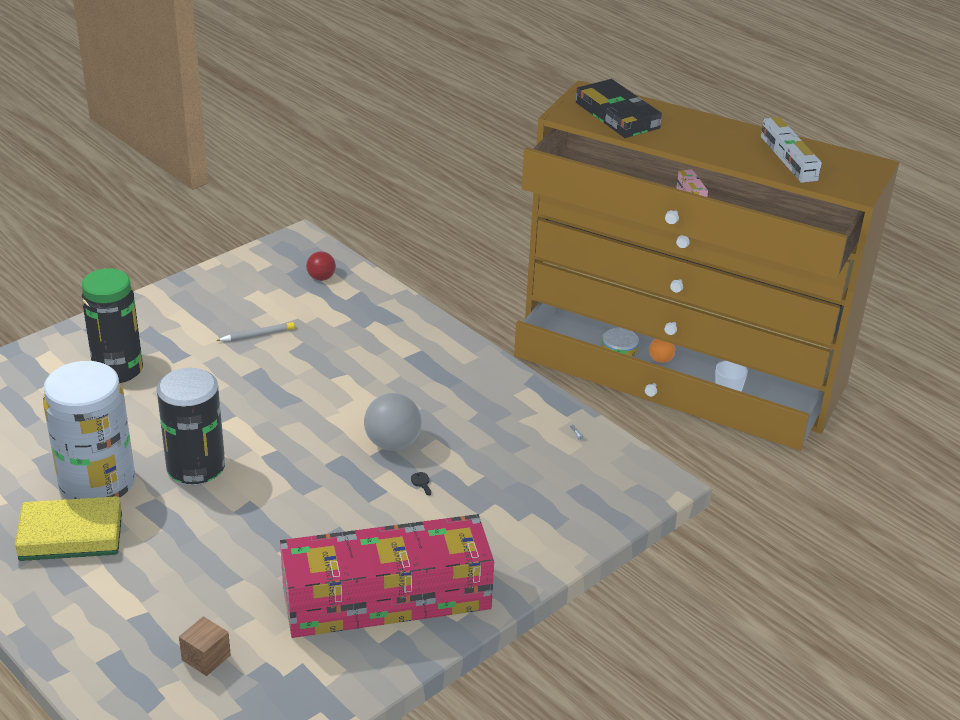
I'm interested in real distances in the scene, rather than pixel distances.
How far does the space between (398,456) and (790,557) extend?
4.677ft

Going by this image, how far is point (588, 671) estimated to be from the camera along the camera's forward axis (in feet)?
8.72

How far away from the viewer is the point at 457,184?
402.4cm

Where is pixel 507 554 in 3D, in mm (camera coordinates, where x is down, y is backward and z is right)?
(209, -1582, 30)

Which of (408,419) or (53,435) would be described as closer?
(53,435)

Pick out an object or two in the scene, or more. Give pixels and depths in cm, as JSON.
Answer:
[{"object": "jar", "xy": [88, 431], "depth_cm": 155.1}, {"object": "can", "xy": [191, 425], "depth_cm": 159.6}]

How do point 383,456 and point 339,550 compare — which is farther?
point 383,456

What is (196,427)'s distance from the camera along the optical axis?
1.60 metres

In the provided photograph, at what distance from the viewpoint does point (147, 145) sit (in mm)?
4038

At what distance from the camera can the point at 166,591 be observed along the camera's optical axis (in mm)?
1522

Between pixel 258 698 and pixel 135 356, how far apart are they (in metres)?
0.54

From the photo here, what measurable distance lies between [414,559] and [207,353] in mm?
511

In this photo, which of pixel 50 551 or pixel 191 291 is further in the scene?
pixel 191 291

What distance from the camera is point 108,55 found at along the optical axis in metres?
4.00

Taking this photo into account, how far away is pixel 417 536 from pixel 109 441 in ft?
1.16

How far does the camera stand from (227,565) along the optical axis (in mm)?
1555

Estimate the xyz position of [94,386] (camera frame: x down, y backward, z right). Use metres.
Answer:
(0.028, -1.556, -0.408)

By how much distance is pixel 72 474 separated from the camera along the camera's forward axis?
158.7 cm
